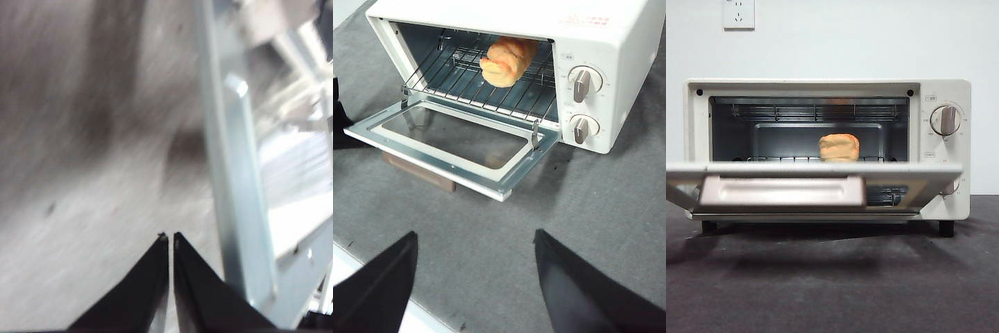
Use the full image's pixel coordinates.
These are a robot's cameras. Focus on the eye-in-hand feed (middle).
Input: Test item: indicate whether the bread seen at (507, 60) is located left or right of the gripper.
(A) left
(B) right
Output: B
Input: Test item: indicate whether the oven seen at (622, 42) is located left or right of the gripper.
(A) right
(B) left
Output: A
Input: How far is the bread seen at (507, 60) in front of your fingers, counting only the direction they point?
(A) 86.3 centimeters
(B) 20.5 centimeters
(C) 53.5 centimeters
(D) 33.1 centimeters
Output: D
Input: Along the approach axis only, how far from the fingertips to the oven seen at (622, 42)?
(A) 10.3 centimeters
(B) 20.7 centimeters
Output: B
